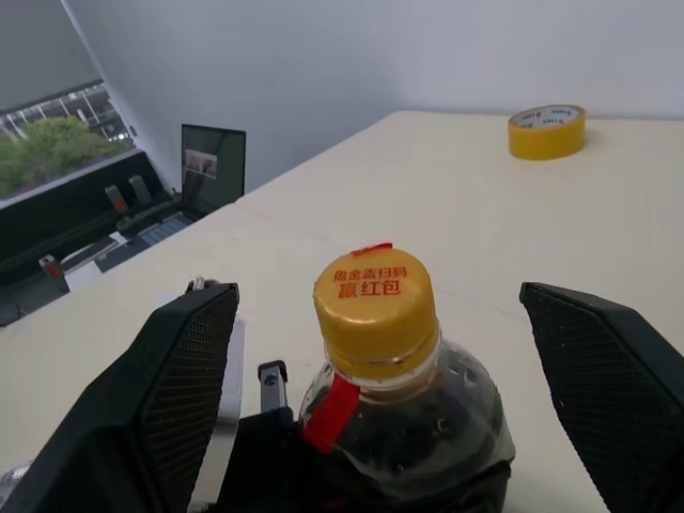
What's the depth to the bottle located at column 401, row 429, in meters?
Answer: It's 0.106 m away.
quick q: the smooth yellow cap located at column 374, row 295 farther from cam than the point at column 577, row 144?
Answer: No.
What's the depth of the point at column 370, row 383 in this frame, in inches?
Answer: 3.8 in, roughly.
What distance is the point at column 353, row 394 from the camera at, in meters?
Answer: 0.103 m from the camera.
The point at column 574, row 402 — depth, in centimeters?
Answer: Depth: 8.2 cm.
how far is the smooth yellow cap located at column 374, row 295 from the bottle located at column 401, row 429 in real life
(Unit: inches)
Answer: That's roughly 1.6 in.
